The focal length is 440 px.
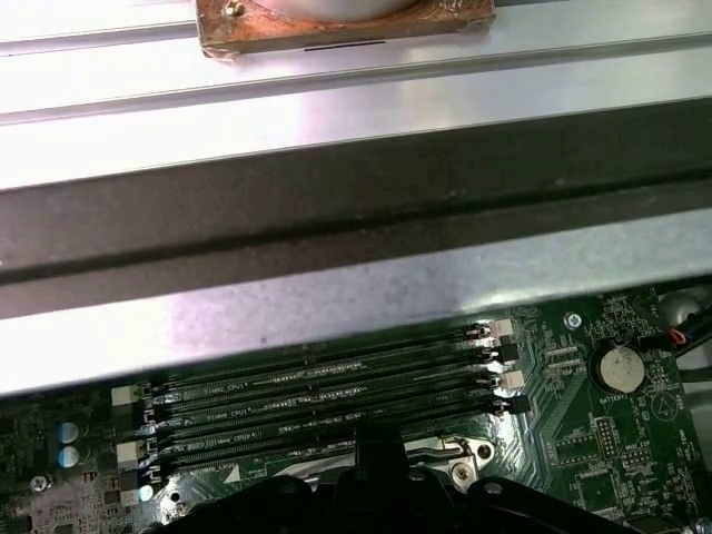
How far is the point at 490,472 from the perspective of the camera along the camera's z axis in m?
0.18

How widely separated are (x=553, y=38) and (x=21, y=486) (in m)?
0.33

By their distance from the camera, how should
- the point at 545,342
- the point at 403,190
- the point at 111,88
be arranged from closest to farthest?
the point at 403,190 < the point at 545,342 < the point at 111,88

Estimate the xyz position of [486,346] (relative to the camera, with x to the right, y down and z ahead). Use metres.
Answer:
(0.055, 0.031, 0.183)

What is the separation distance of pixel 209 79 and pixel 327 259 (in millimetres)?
220

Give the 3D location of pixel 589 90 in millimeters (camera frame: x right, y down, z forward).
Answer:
(129, -99, 240)

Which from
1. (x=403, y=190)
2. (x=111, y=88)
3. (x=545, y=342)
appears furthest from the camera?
(x=111, y=88)

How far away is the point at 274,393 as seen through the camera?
0.18 meters

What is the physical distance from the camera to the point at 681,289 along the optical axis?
21.9 centimetres

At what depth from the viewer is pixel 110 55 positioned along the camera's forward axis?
0.22 m

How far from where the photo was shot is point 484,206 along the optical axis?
4.4 cm

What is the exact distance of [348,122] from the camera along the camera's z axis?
0.23 meters

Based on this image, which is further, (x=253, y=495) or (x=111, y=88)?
(x=111, y=88)

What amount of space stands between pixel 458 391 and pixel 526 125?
0.16 m

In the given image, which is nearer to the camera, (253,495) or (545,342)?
(253,495)

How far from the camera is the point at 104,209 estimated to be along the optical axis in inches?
1.58

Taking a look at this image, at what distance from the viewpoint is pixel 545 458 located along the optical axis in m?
0.18

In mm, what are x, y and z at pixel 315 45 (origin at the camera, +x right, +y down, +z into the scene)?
(-20, -120, 233)

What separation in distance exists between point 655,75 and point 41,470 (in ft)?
1.16

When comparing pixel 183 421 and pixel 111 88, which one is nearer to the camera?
pixel 183 421

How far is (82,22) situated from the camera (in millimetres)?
226

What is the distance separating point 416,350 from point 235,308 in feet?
0.51

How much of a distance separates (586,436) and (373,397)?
9.4 cm
